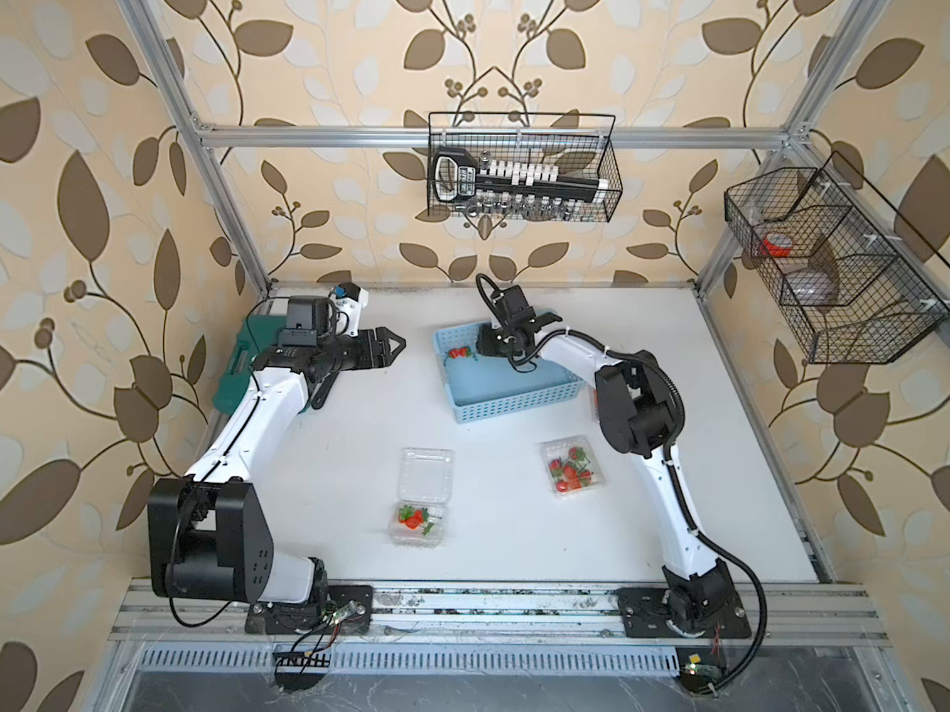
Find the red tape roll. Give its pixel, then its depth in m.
(777, 245), 0.828 m
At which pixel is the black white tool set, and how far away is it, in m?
(458, 179), 0.862 m
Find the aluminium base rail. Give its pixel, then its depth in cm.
(792, 613), 77.1 cm
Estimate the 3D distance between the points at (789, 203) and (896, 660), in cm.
77.7
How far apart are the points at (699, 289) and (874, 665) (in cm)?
83.0
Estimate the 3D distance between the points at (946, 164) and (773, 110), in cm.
33.6
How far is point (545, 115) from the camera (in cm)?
92.6
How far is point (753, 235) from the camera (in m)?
0.81
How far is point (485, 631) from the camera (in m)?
0.75
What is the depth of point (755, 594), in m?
0.70
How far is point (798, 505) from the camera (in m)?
0.92
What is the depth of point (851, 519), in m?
0.81
